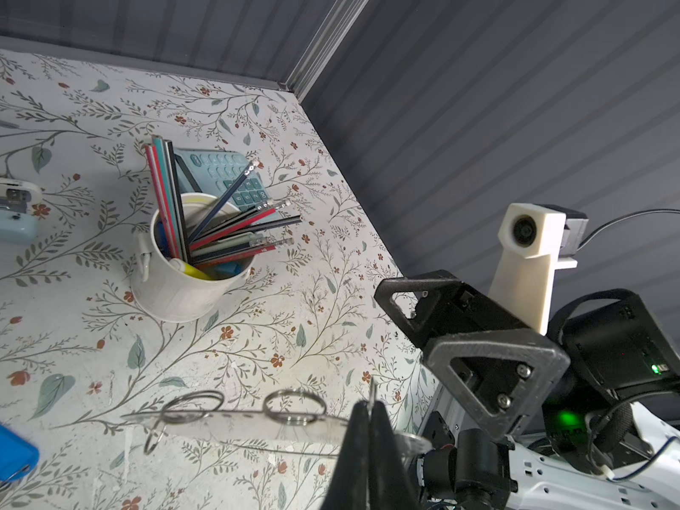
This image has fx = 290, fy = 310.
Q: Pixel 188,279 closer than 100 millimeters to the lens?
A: No.
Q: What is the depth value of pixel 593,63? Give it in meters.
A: Approximately 0.414 meters.
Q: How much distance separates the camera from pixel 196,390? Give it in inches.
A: Approximately 13.1 inches.
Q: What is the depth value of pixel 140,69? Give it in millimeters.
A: Approximately 472 millimeters.
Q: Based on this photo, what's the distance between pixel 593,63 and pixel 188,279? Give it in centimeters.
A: Approximately 62.9 centimeters.
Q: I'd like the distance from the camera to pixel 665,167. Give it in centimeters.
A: Approximately 39.7 centimeters.
